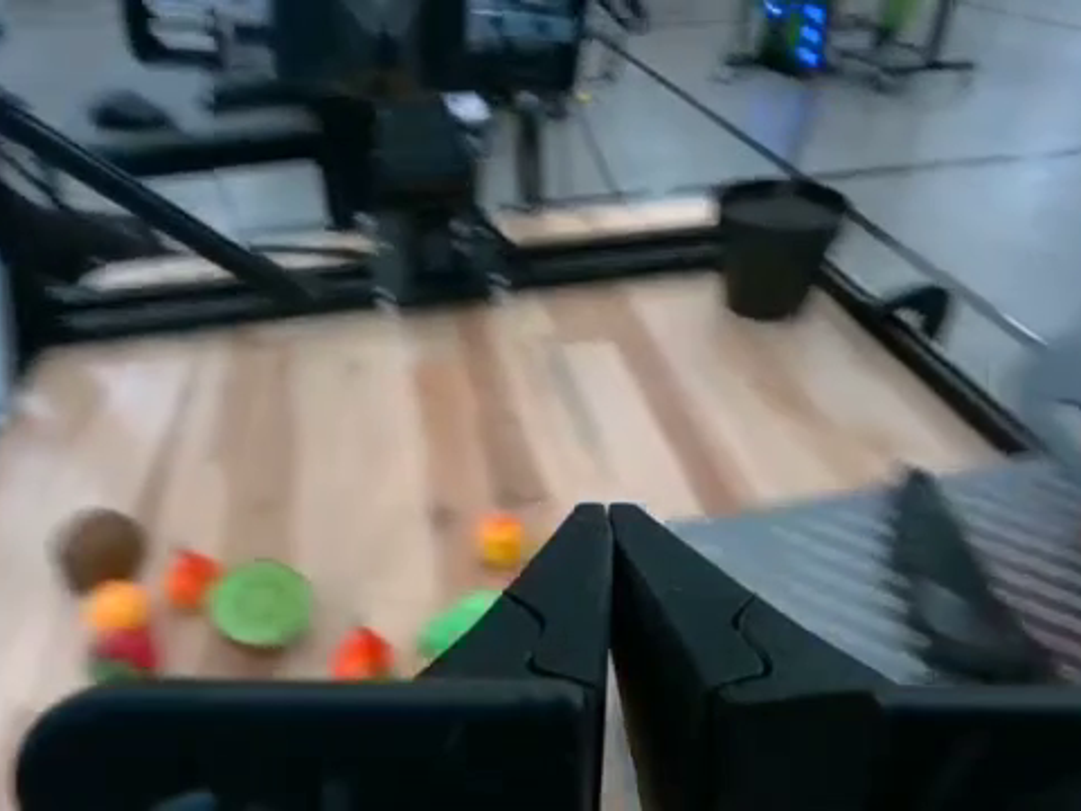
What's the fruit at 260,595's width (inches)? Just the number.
2.0
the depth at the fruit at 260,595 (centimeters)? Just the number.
38.9
